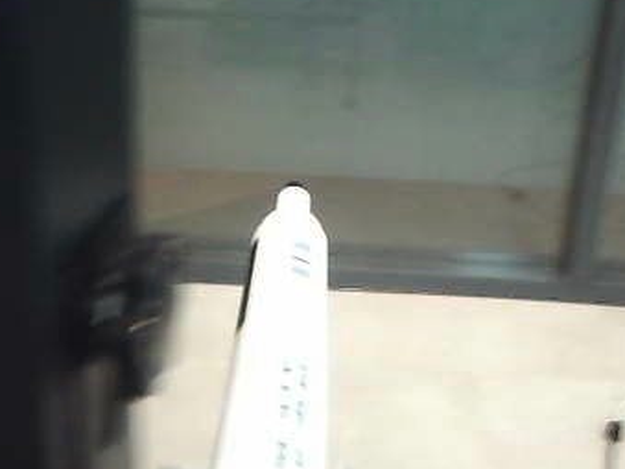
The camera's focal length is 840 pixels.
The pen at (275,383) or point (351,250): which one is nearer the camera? pen at (275,383)
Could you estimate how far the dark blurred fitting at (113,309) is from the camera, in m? 0.12
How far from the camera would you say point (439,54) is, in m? 1.64
